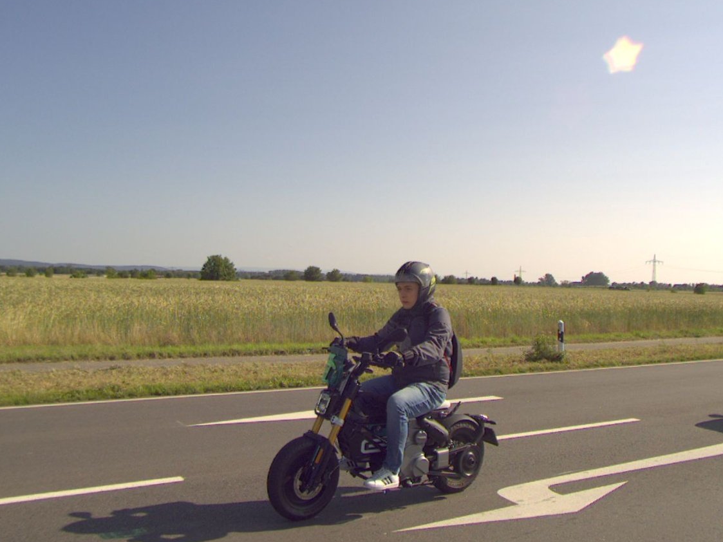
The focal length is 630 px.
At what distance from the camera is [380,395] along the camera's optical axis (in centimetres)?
474

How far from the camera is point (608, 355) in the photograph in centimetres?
1542

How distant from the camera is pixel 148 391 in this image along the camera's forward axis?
890cm

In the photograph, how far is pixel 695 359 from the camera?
15.7m

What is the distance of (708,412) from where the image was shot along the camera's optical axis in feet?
28.4

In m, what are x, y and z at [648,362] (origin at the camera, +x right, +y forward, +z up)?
(6.50, 14.86, -2.00)

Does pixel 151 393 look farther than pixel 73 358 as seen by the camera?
No

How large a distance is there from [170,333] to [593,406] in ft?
40.8

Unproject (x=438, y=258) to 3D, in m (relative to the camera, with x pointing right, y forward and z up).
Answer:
(0.56, 4.75, 0.09)

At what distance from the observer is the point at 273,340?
17.3 meters

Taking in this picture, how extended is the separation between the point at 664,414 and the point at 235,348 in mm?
10741

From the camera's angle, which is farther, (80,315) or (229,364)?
(80,315)

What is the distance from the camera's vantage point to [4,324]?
15.9m

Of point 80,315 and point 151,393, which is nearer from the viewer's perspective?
point 151,393

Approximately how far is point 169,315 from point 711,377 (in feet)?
46.0

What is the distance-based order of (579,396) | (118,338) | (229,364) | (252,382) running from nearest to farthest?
(579,396)
(252,382)
(229,364)
(118,338)

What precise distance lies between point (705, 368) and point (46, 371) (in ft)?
42.7

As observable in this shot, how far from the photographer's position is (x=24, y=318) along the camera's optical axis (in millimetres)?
16736

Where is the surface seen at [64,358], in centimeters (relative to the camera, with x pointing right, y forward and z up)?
(-658, 1355, -186)

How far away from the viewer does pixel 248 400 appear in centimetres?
861

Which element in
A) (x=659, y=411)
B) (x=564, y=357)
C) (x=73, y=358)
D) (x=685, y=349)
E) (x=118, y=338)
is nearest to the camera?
(x=659, y=411)

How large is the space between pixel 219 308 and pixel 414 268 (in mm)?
15720

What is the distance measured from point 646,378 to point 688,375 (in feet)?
3.52
